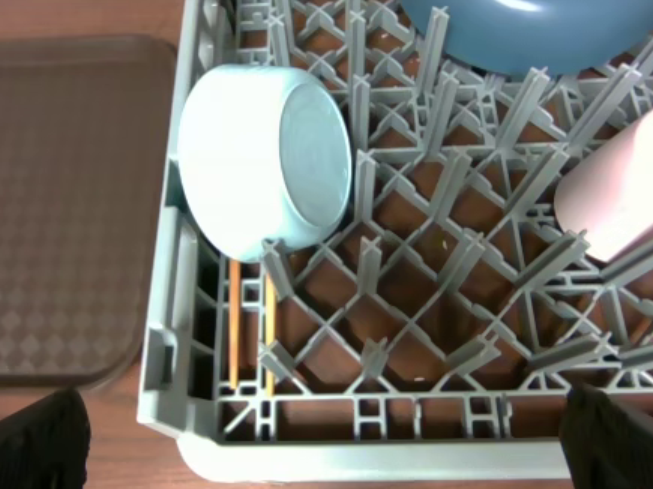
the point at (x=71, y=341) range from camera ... 0.332 meters.
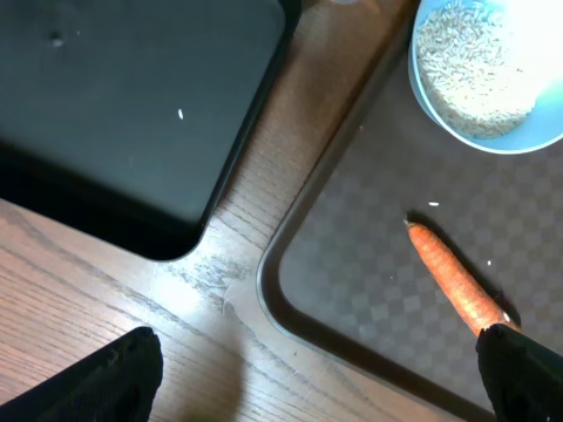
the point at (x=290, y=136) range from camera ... 0.260 meters.
